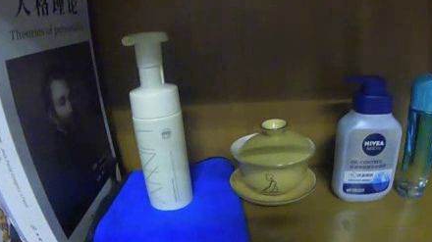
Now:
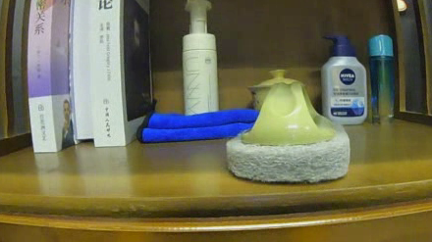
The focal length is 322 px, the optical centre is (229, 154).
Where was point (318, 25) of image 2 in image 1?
[339, 39]
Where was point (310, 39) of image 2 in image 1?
[327, 59]
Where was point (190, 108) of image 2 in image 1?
[153, 193]
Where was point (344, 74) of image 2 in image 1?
[369, 142]
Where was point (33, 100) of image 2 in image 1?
out of view
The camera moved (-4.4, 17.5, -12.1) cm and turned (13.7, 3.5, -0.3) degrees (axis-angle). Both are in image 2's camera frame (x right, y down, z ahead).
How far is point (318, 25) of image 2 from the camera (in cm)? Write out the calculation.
Match in image 1: (339, 39)
Lens distortion: too large to triangulate
Depth by eye ≈ 46.9 cm
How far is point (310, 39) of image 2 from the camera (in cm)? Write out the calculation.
Match in image 1: (327, 59)
Lens distortion: too large to triangulate
Depth by eye ≈ 47.4 cm
